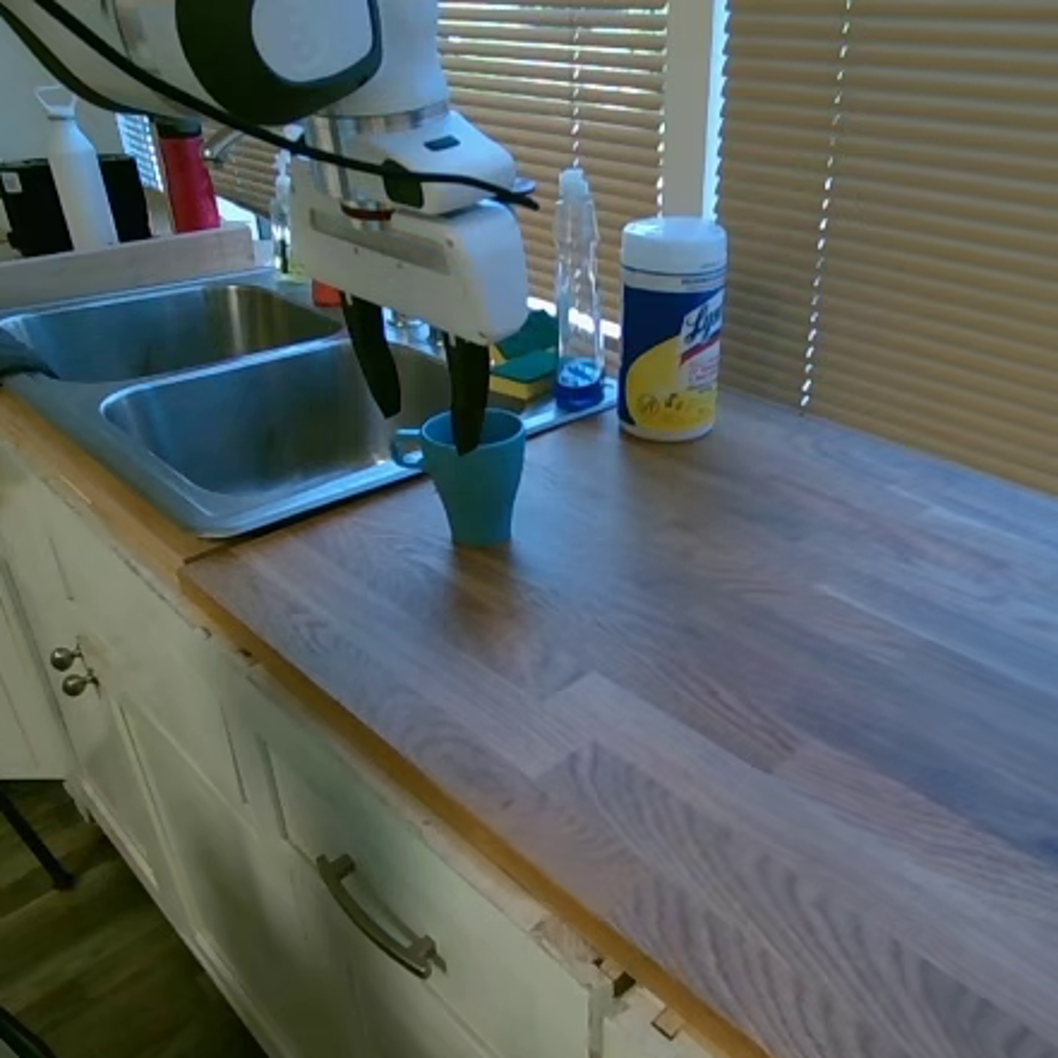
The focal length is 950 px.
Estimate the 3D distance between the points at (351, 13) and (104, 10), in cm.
11.3
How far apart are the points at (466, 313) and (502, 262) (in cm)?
3.8
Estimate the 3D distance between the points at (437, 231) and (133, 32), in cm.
16.6
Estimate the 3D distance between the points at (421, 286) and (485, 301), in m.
0.060
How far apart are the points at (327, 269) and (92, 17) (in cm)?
20.8
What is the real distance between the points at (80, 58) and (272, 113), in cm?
11.1
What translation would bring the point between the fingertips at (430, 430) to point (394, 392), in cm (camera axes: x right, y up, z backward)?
-2.9, 3.0, -1.3
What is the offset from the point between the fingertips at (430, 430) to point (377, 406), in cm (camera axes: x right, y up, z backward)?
-4.1, 1.9, -1.2
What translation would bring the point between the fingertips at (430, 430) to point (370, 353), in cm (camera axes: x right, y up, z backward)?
-3.9, 5.2, 1.7
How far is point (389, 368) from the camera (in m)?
0.687
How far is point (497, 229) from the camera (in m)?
0.538
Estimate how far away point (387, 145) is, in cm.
52.1
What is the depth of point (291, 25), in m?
0.434
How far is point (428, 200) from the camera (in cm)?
51.4
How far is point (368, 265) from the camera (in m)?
0.606
